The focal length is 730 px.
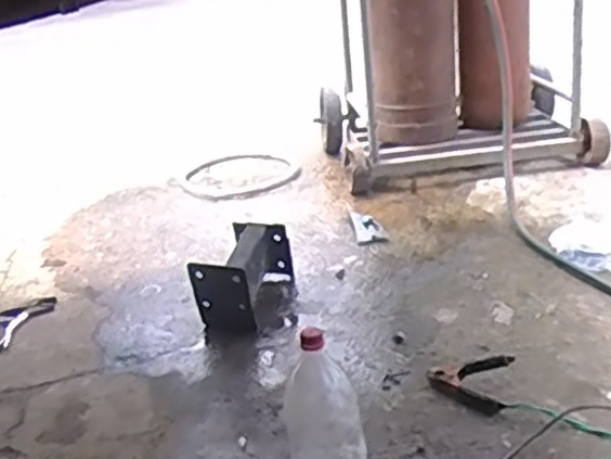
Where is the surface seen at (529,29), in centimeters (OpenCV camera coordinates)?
(61.2, -54.9, 204.8)

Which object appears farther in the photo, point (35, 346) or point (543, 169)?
point (543, 169)

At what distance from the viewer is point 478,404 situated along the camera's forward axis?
47.32 inches

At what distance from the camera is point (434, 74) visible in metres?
1.993

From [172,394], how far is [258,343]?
19.3cm

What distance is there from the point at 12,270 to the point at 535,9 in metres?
1.546

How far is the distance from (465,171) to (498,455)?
1.037 meters

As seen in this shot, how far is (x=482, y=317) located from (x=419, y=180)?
0.664 meters

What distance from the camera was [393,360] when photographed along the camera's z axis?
1325 millimetres

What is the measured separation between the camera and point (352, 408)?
937 mm

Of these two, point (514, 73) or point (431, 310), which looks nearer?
point (431, 310)

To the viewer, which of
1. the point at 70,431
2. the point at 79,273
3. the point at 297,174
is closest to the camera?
the point at 70,431

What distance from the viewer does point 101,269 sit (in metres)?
1.680

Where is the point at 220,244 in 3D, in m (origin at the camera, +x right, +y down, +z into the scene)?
(-0.203, 0.036, 1.740)

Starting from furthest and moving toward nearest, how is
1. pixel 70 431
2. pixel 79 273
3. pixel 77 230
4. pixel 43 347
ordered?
pixel 77 230 > pixel 79 273 > pixel 43 347 > pixel 70 431

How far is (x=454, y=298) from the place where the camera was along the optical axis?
1.477m

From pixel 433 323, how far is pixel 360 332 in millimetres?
138

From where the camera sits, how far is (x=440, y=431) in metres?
1.158

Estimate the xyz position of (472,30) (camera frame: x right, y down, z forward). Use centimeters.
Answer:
(45.5, -54.3, 202.6)

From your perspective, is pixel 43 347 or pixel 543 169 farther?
pixel 543 169

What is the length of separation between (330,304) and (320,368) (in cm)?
59.0

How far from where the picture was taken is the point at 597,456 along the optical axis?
107.3cm

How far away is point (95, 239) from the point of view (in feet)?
5.941
